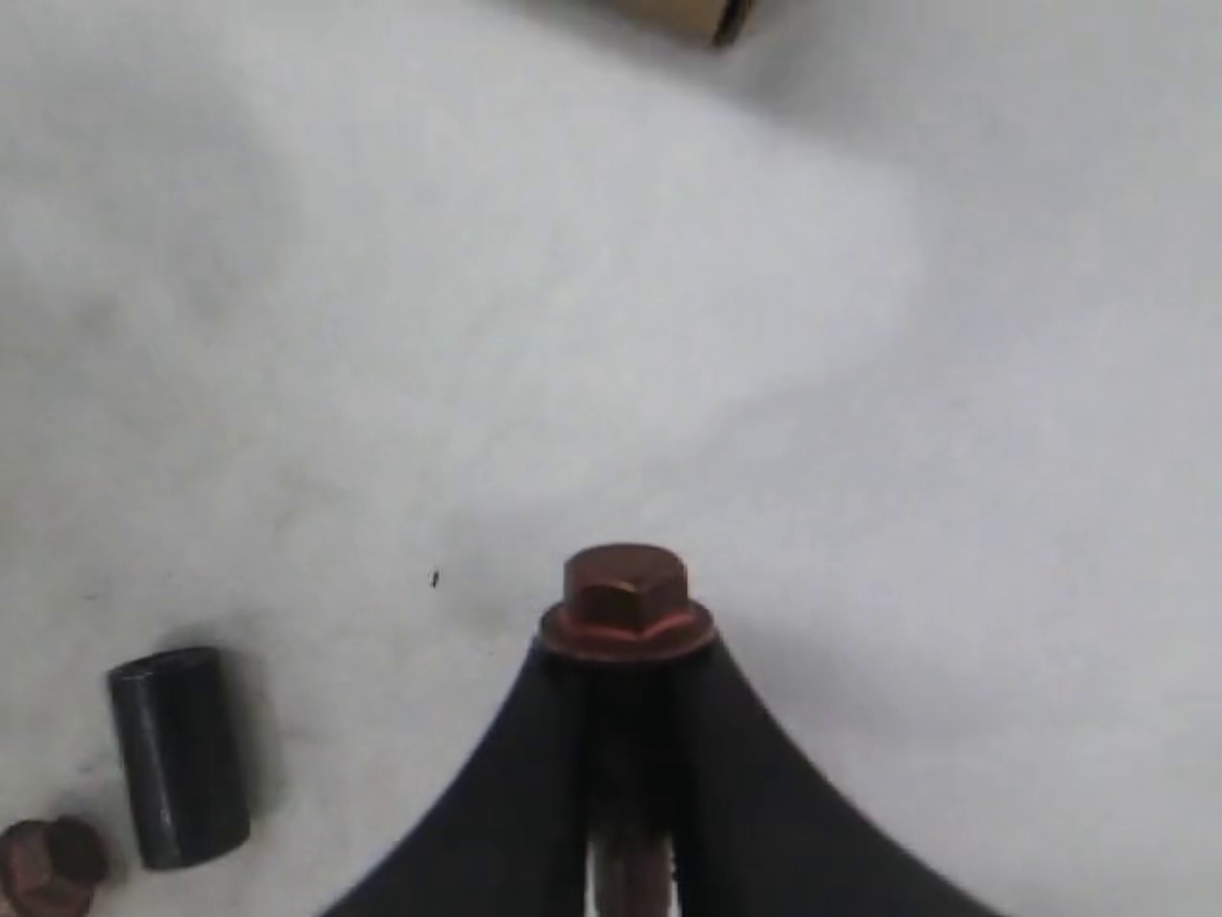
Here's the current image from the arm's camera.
the copper bolt at (625, 610) or the smooth black cylindrical sleeve at (167, 696) farther away ... the smooth black cylindrical sleeve
distance from the smooth black cylindrical sleeve at (167, 696) to the copper bolt at (625, 610) ... 85 millimetres
length of the smooth black cylindrical sleeve at (167, 696) ... 33 millimetres
